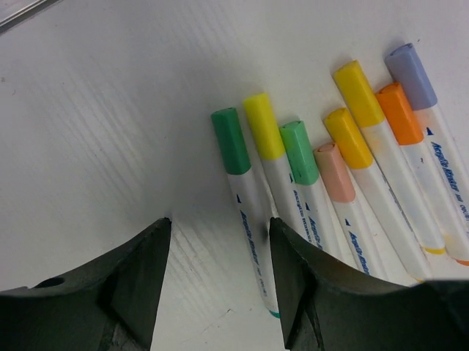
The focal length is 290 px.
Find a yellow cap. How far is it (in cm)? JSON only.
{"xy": [352, 83], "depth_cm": 13.3}
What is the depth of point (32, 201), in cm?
14.1
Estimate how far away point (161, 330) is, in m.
0.17
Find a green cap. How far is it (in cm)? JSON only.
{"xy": [225, 121], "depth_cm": 13.1}
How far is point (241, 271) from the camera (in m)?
0.17
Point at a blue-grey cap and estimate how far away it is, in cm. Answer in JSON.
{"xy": [403, 62], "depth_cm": 13.3}
